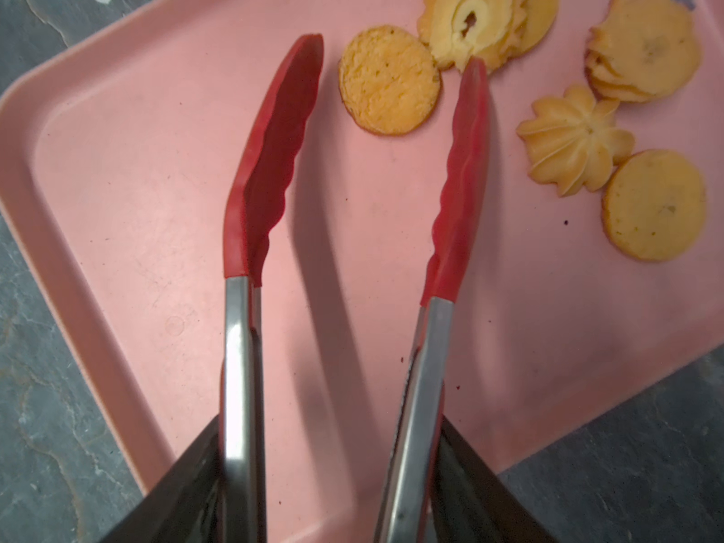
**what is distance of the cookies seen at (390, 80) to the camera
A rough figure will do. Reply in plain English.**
The scene depth at the cookies seen at (390, 80) is 126 millimeters.

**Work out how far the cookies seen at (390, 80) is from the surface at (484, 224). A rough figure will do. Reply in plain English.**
The vector from the cookies seen at (390, 80) to the surface at (484, 224) has a length of 70 millimeters.

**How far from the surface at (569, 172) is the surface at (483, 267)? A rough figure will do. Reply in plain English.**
The vector from the surface at (483, 267) to the surface at (569, 172) has a length of 49 millimeters.

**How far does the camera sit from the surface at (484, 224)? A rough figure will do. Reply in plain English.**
The distance between the camera and the surface at (484, 224) comes out to 138 millimeters.

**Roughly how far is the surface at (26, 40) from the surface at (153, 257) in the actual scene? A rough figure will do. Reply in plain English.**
Between the surface at (26, 40) and the surface at (153, 257), the distance is 107 millimeters.

